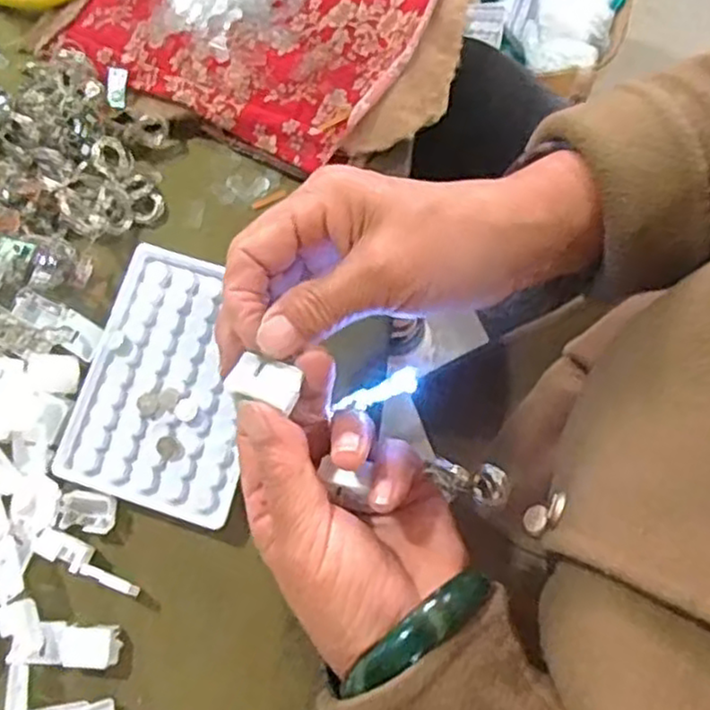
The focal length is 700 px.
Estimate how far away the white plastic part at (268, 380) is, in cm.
27.2
